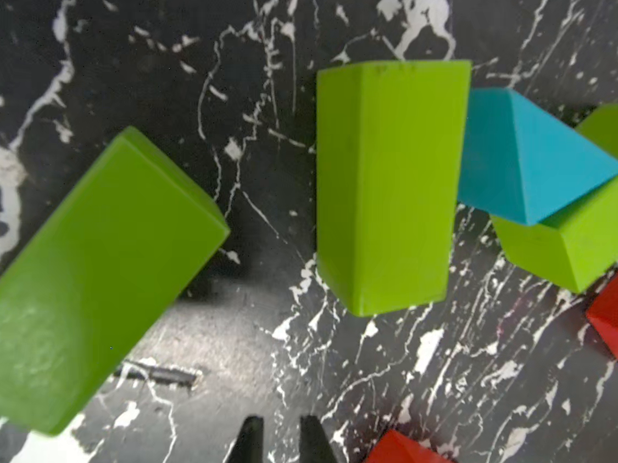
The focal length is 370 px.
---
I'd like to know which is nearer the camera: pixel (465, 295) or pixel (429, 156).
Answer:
pixel (429, 156)
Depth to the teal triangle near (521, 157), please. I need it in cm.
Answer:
approximately 10.1 centimetres
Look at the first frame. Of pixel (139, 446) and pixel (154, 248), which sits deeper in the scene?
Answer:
pixel (139, 446)
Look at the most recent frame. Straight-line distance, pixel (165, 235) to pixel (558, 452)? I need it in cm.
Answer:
approximately 24.4 centimetres
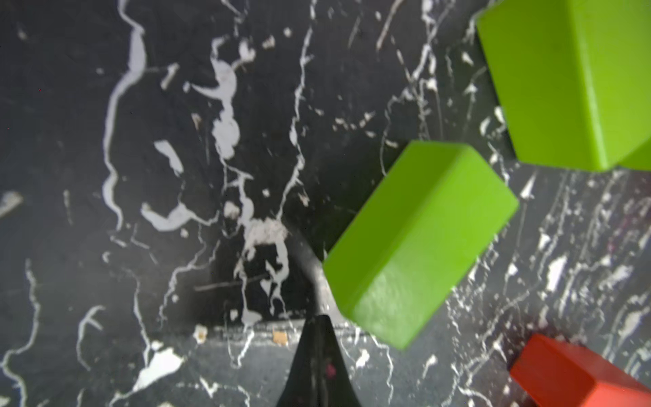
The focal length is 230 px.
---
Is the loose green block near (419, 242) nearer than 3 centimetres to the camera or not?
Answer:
no
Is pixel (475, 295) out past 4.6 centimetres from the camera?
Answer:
yes
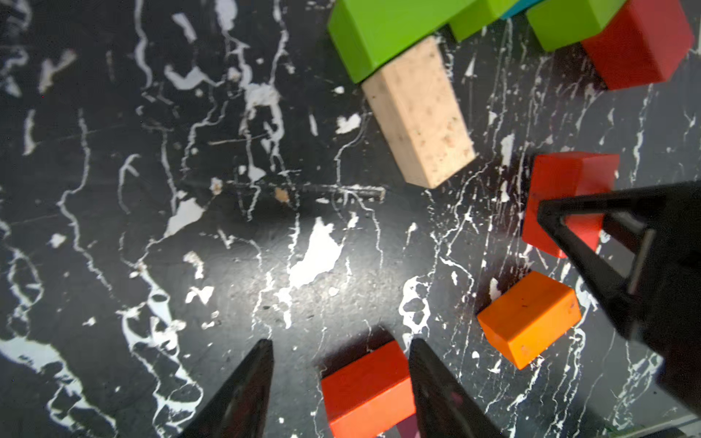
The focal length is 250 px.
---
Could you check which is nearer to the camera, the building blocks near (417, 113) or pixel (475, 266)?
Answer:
the building blocks near (417, 113)
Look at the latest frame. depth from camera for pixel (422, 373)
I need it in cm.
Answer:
approximately 8.2 centimetres
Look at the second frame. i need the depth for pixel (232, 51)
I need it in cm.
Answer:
approximately 7.0 centimetres
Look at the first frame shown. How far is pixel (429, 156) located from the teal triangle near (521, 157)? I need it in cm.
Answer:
approximately 2.9 centimetres
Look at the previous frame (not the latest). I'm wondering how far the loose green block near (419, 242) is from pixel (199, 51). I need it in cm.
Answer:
approximately 8.3 centimetres
